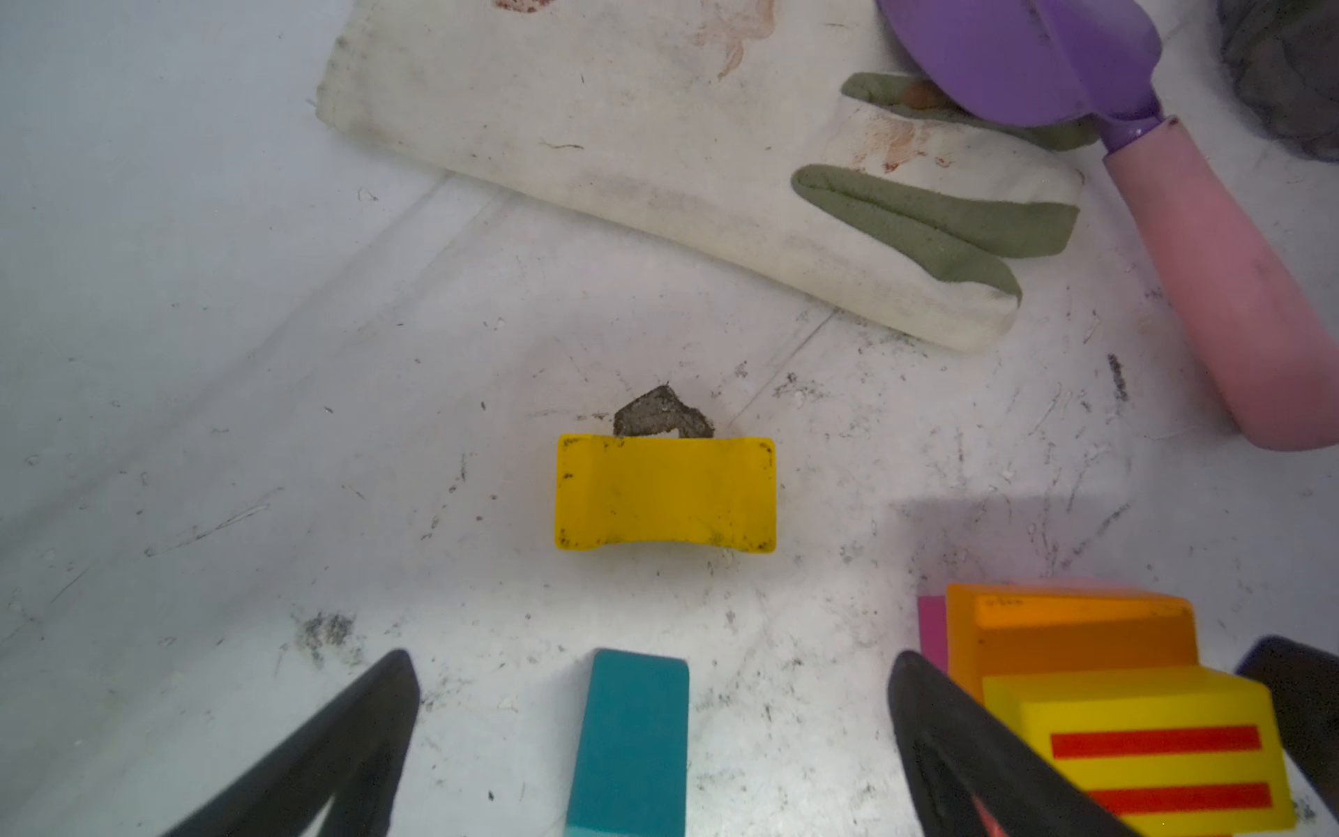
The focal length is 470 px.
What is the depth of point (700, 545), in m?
0.151
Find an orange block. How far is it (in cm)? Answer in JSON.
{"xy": [1020, 629], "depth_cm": 12.0}
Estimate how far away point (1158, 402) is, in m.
0.159
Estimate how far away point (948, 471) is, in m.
0.155
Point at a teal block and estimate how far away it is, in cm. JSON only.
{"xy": [630, 782], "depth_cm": 12.2}
